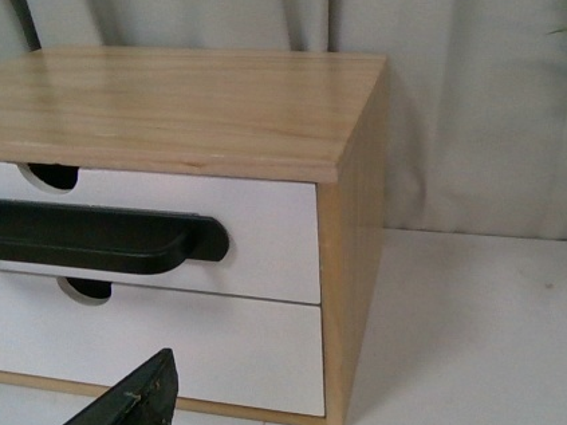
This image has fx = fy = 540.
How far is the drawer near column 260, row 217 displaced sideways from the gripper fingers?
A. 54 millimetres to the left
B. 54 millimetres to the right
A
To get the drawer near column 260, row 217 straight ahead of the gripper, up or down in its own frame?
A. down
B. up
A
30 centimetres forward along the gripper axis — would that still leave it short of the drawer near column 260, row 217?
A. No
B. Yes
A
